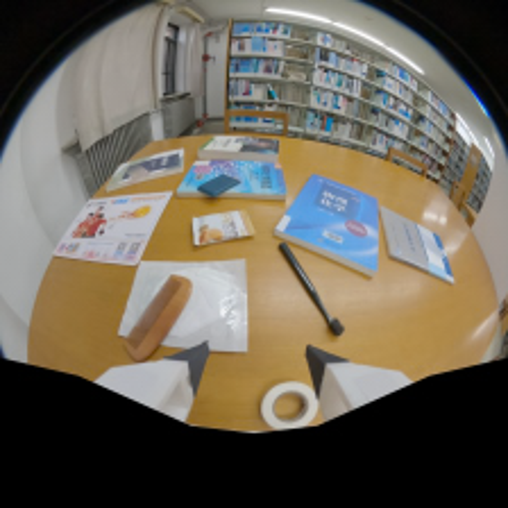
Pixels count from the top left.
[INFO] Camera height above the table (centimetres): 25
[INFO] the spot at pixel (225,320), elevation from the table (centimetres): 0
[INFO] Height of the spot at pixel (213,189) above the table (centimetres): 2
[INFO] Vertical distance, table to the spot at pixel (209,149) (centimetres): 3
